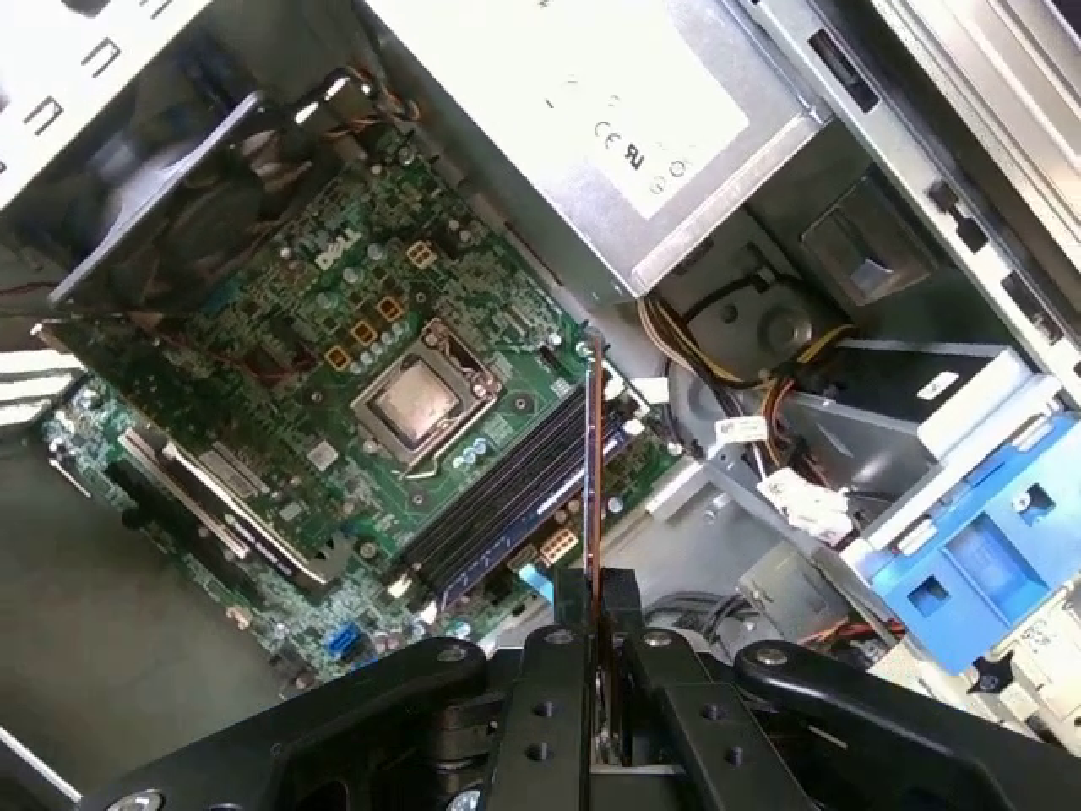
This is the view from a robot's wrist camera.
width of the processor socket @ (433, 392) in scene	68 mm
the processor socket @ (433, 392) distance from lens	344 mm
